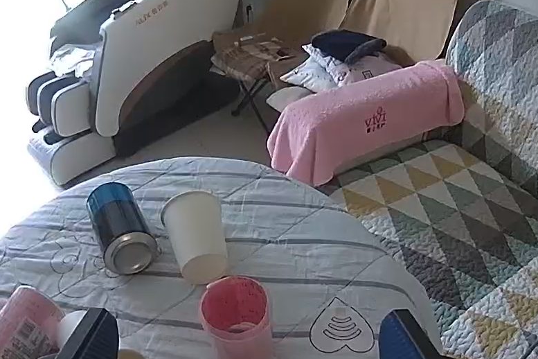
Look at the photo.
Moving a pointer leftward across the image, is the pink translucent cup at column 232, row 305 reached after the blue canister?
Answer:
No
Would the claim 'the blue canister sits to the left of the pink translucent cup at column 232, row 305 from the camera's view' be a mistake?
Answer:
No
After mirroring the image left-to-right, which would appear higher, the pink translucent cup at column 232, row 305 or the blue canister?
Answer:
The blue canister
